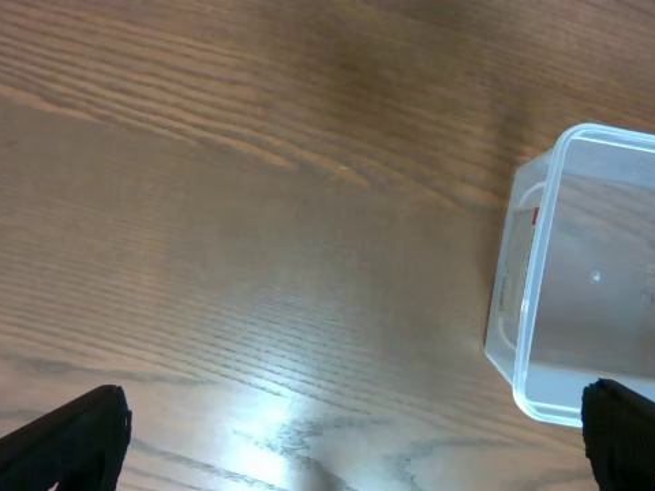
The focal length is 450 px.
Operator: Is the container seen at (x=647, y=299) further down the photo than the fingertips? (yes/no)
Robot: no
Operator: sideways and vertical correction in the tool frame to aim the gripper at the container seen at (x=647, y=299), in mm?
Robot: right by 237 millimetres, then down by 135 millimetres
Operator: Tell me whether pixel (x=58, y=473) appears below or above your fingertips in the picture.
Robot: below
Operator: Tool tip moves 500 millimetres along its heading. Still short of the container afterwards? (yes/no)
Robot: no
